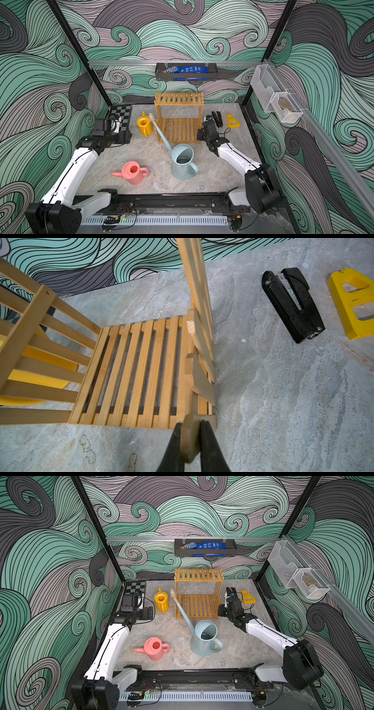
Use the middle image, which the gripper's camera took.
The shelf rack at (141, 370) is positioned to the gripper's left.
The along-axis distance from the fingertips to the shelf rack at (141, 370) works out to 0.16 meters.
